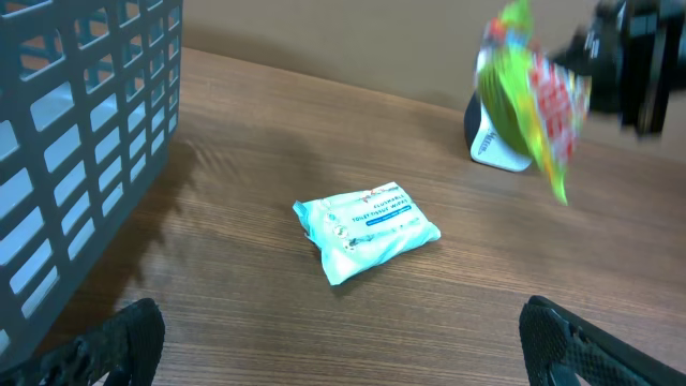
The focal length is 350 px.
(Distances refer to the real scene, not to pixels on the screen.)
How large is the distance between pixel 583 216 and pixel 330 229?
0.360 meters

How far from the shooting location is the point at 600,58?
25.2cm

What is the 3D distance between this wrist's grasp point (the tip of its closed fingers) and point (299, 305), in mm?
178

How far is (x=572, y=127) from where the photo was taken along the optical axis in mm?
252

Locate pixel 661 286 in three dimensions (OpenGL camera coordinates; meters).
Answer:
(0.347, -0.101, -0.376)

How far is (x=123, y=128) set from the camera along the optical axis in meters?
0.221

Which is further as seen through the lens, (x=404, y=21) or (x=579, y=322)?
(x=404, y=21)

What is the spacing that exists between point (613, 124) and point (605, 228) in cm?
29.3

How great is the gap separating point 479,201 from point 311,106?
26.4cm

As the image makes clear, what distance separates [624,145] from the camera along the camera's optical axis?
0.645 meters

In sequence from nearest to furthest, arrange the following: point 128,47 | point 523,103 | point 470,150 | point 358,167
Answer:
point 128,47, point 523,103, point 358,167, point 470,150

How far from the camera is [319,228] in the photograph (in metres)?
0.290

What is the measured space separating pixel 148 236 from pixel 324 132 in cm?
25.1

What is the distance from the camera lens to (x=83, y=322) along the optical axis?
21.8 cm

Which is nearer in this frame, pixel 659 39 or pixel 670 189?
pixel 659 39

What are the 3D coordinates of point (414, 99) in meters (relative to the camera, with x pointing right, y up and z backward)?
(0.122, 0.165, -0.607)

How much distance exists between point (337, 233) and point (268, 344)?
99 mm

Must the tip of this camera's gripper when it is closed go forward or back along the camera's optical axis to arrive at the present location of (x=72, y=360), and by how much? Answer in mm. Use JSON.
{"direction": "back", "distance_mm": 32}

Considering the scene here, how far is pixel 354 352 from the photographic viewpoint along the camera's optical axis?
0.245m

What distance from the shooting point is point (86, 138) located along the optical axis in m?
0.181

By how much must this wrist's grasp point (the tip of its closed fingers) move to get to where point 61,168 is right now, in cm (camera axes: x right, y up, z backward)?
(-13.4, 4.6, -7.0)

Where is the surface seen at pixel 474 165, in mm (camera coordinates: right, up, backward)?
(180, 39, -480)

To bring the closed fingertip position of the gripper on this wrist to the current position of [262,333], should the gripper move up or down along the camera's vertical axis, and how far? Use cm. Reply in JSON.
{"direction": "down", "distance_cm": 6.3}

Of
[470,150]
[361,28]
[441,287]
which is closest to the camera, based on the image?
[441,287]

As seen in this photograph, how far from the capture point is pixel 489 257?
13.74 inches

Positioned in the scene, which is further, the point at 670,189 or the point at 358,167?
the point at 670,189

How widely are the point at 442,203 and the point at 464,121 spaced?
22.0 cm
